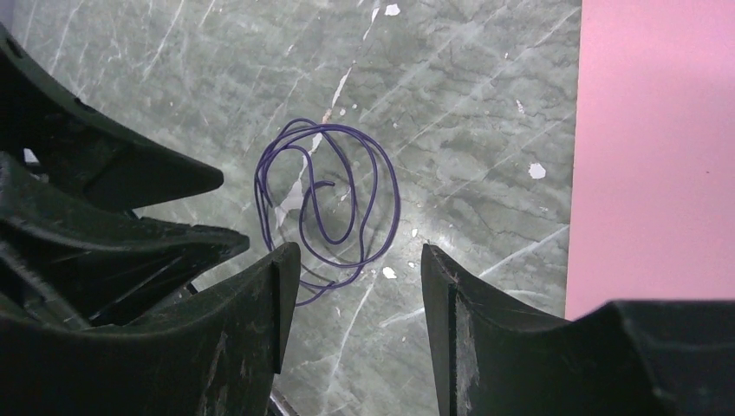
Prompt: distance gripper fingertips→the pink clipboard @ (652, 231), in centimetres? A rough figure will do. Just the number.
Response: 12

